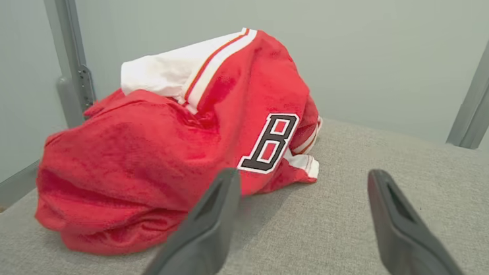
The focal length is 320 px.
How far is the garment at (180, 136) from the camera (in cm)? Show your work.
True span ~ 21.4 cm
Edges: (39, 193), (307, 87)
Span in pixels = sqrt((307 - 39)**2 + (193 - 87)**2) = 288 px
Distance = focal length * true span / span in pixels = 320 * 21.4 / 288 = 23.8 cm
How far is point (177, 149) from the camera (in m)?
0.20
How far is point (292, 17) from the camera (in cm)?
68.9
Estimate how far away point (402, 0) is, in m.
0.63
